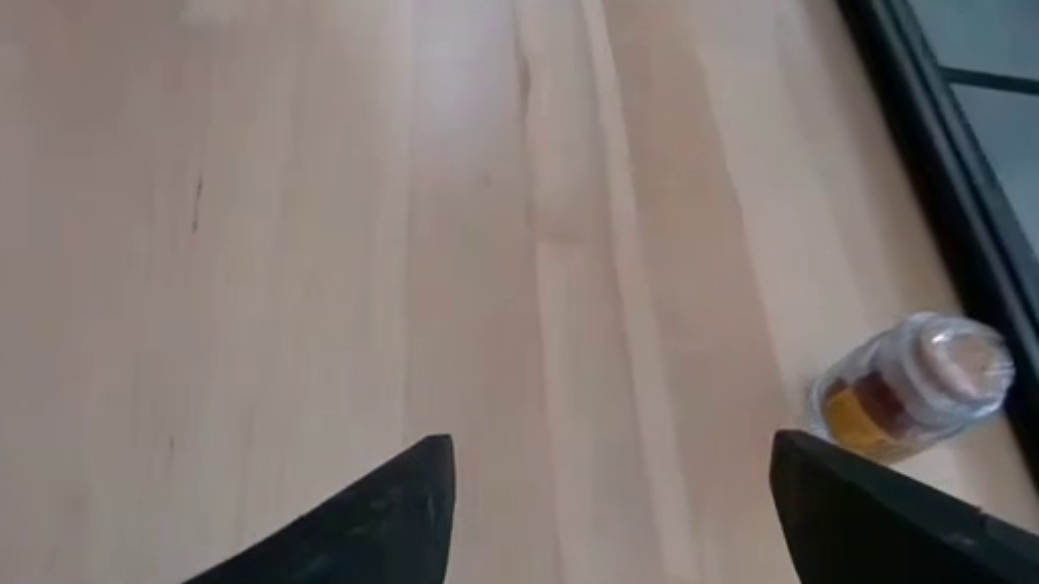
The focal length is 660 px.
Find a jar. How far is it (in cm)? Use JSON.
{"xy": [920, 382], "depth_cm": 20.8}
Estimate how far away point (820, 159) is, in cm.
31.9
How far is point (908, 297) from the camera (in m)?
0.29
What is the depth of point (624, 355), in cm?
24.5
